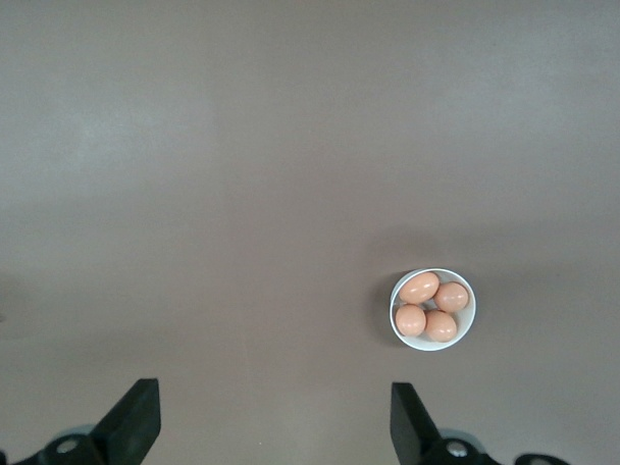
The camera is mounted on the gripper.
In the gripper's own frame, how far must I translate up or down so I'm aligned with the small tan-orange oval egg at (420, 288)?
down 0.040m
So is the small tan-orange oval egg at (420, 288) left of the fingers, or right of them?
right
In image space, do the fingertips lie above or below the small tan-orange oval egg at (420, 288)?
below
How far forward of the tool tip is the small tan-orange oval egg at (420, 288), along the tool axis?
about 0.370m
